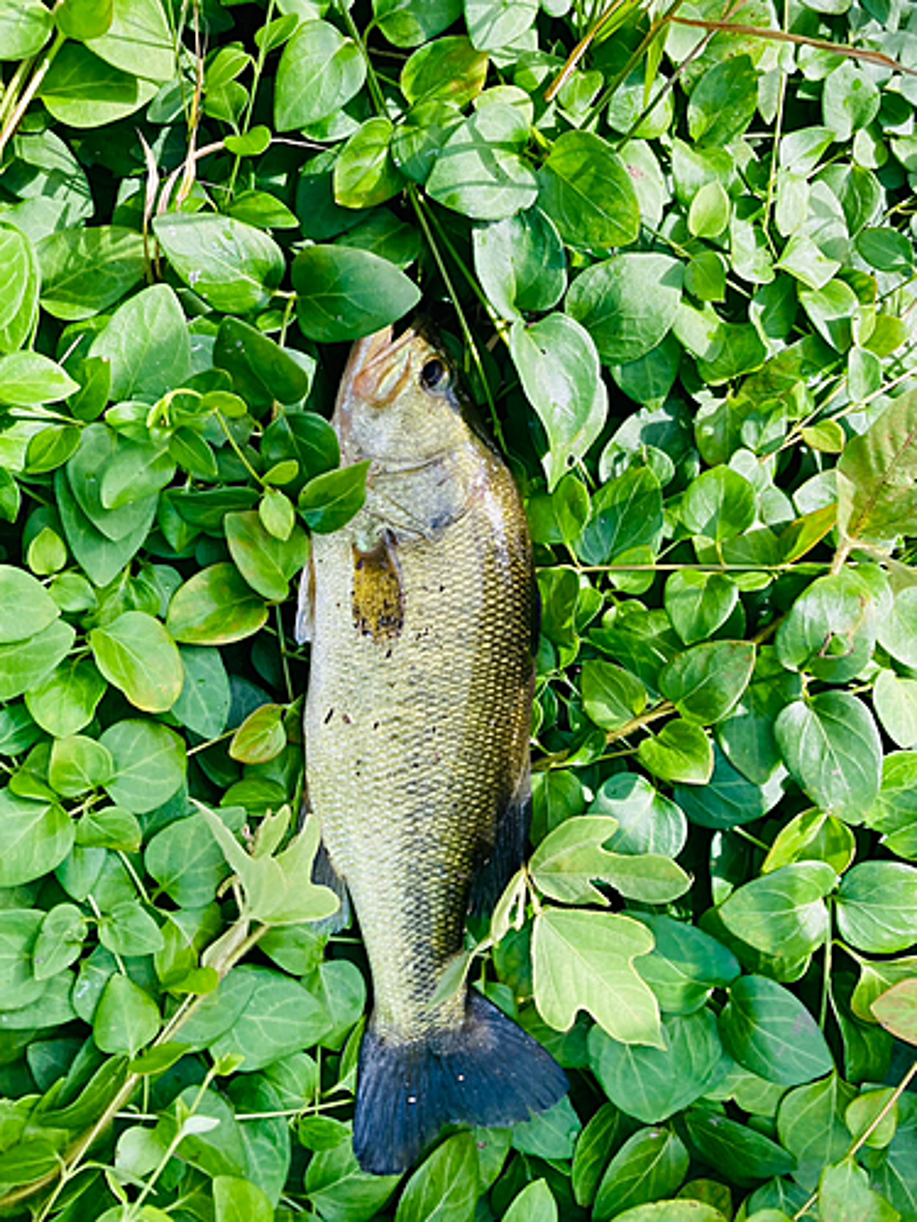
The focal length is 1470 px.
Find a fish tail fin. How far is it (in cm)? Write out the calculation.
Pixel: (448, 1086)
Endpoints: (355, 1120), (544, 1049)
Apparent span = √((544 − 355)² + (1120 − 1049)²) = 202 px
Actual span ≈ 8.2 cm
Distance = focal length × actual span / apparent span = 1470 × 8.2 / 202 = 59.7 cm
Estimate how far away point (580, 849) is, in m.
0.571
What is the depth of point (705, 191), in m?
0.618
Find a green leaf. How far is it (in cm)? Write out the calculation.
Pixel: (561, 387)
Endpoints: (548, 316), (575, 460)
Apparent span = √((575 − 548)² + (460 − 316)²) = 147 px
Actual span ≈ 5.8 cm
Distance = focal length × actual span / apparent span = 1470 × 5.8 / 147 = 58.0 cm
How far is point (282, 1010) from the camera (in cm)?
57.7
